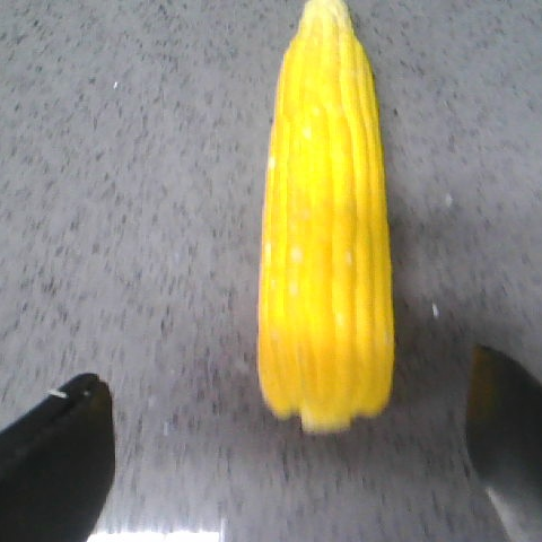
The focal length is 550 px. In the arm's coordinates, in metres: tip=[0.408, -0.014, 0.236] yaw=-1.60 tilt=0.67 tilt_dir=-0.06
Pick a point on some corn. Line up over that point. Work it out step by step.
Corn: at (325, 273)
Going straight down, the gripper lands at: (288, 422)
Offset right in the image ~ 0.014 m
Offset up in the image ~ 0.050 m
Image right, in the arm's axes = (cos(yaw), sin(yaw)) = (cos(-1.60), sin(-1.60)) = (-0.029, -1.000)
Image up, in the arm's axes = (-sin(yaw), cos(yaw)) = (1.000, -0.029)
Move = offset right * image right + offset up * image up = 0.014 * (-0.029, -1.000) + 0.050 * (1.000, -0.029) = (0.050, -0.015) m
New position = tip + move = (0.408, -0.014) + (0.050, -0.015) = (0.458, -0.029) m
Length of the move = sqrt(0.050**2 + (-0.015)**2) = 0.052 m
Lined up already (within 0.02 m)? 0.052 >= 0.02, so no
